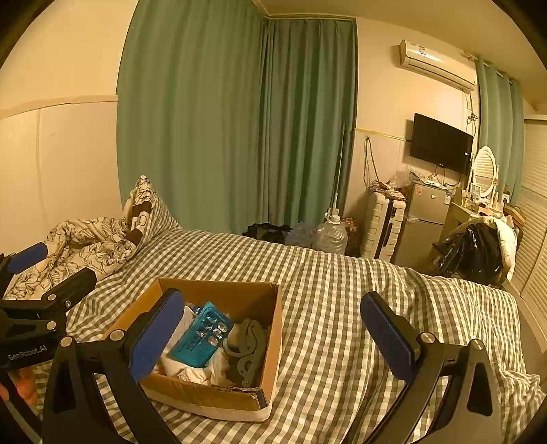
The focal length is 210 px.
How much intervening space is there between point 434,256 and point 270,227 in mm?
1631

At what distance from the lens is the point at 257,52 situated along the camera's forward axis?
1589 mm

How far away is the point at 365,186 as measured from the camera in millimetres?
1904

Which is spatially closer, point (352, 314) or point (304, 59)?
point (352, 314)

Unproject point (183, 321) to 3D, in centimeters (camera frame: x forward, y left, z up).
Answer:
(23.8, 11.8, -13.0)

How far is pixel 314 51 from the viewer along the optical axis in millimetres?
1611

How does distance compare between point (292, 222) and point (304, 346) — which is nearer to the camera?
point (304, 346)

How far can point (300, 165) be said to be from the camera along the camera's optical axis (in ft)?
6.809

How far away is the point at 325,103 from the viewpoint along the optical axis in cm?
181.7

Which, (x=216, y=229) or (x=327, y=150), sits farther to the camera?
(x=327, y=150)

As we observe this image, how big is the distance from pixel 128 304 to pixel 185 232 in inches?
13.34

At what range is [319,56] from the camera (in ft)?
5.239

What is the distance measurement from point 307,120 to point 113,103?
5.796ft

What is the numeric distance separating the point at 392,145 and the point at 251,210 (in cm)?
155.5

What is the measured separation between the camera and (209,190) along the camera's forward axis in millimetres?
1346

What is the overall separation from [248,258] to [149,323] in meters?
0.464

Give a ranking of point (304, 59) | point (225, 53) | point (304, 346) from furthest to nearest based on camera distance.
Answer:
point (304, 59)
point (225, 53)
point (304, 346)

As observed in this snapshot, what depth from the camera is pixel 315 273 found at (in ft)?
1.543

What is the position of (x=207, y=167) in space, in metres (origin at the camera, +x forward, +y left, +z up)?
(1.277, 0.420, 0.349)

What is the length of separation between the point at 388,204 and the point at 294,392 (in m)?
1.568

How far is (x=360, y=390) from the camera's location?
210 millimetres

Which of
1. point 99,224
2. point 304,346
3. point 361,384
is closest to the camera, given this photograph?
point 361,384

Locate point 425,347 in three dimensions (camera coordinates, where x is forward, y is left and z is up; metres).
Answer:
(0.054, -0.058, -0.047)
